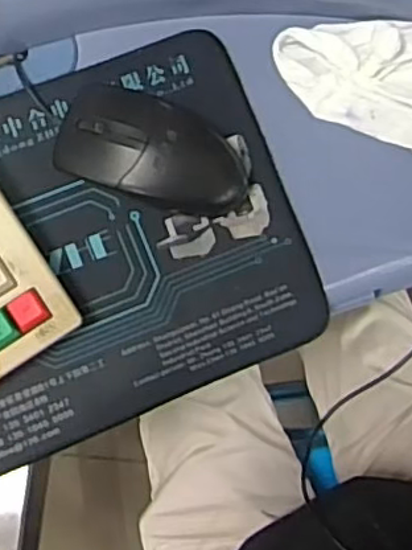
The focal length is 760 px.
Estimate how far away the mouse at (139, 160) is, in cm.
43.8
